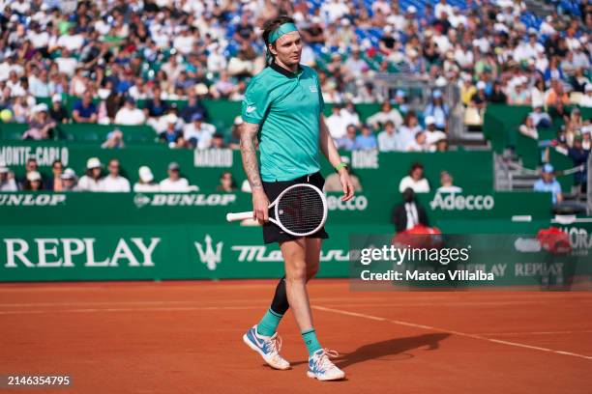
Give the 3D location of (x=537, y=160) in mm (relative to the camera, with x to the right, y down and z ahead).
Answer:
(5311, -798, 22734)

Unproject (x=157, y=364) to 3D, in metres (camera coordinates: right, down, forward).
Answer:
(-1.02, 1.23, 7.58)

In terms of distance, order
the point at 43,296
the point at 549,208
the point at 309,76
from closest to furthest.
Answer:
the point at 309,76 < the point at 43,296 < the point at 549,208

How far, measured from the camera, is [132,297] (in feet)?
46.7

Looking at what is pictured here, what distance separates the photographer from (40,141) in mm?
18594

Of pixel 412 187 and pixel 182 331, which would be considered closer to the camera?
pixel 182 331

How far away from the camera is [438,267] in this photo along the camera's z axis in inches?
691

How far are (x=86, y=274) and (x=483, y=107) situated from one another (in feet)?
34.8

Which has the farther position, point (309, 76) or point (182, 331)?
point (182, 331)

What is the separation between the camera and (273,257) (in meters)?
17.8

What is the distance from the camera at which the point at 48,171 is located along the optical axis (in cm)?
1881

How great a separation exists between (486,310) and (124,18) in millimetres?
14334

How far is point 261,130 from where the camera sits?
7.21 meters

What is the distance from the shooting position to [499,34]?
92.4ft

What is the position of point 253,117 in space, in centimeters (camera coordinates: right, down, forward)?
(-29, -55, 709)

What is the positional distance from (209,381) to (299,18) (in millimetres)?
20210

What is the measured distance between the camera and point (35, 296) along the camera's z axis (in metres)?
14.4

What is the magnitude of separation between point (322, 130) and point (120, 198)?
1131cm

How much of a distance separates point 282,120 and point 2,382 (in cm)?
254

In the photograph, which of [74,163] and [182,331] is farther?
[74,163]

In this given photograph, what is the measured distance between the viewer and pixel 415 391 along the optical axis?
636 cm

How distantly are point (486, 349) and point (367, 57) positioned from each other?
18.0 metres

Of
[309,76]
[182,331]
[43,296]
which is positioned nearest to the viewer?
[309,76]
